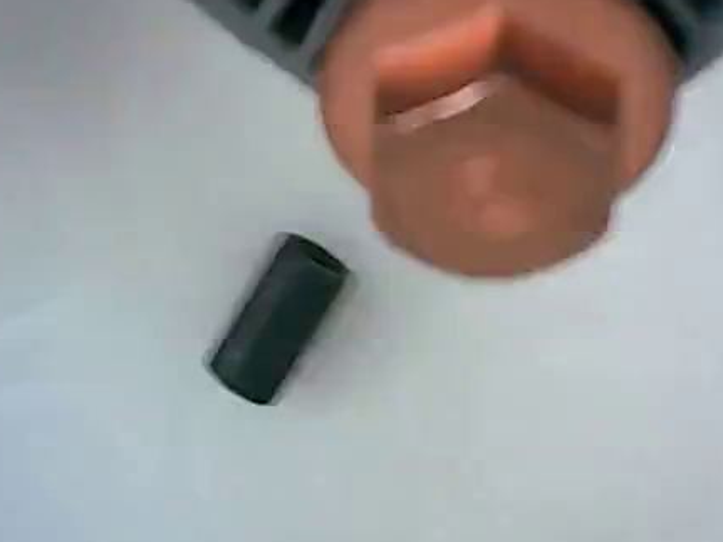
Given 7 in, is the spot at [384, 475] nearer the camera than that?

No

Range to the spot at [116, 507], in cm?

About 29.9 cm

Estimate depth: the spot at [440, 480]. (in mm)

About 331 mm

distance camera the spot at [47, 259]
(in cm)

About 30.9 cm

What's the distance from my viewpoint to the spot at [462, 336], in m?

About 0.344 m

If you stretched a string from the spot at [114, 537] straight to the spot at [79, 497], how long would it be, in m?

About 0.021 m

